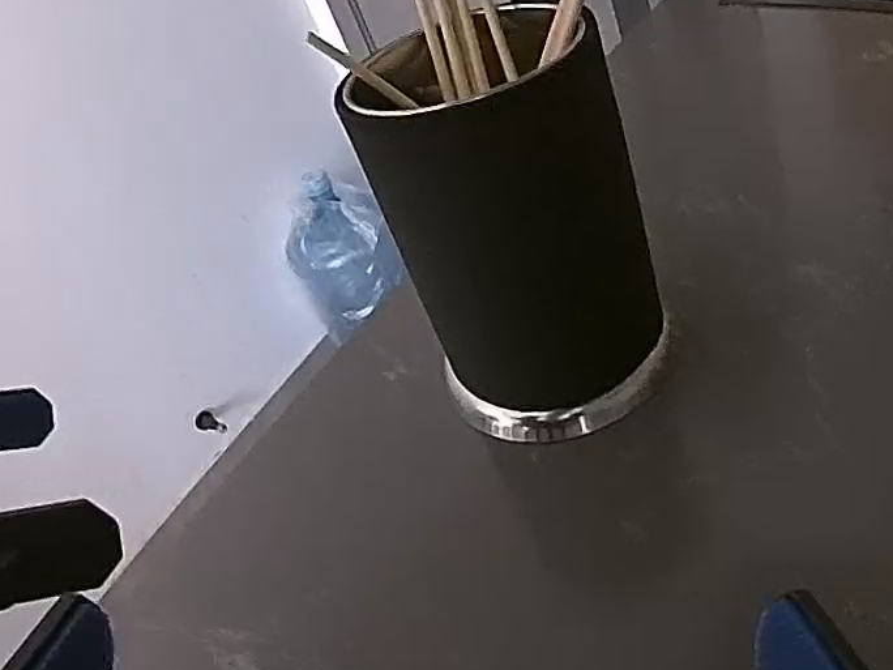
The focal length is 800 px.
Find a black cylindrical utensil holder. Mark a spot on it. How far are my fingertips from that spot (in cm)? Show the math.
Where the fingertips would meet: pixel (435, 604), depth: about 12.9 cm
Black cylindrical utensil holder: pixel (505, 196), depth: about 28.4 cm
Forward = object depth - fingertip depth = 28.4 - 12.9 = 15.5 cm
Right of the fingertips: about 2.7 cm
Down from the fingertips: about -10.4 cm
Straight-line distance = sqrt(forward^2 + right^2 + down^2) = sqrt(15.5^2 + 2.7^2 + (-10.4)^2) = 18.9 cm
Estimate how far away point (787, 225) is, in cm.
40.9
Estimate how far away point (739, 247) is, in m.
0.411
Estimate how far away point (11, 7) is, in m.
1.152
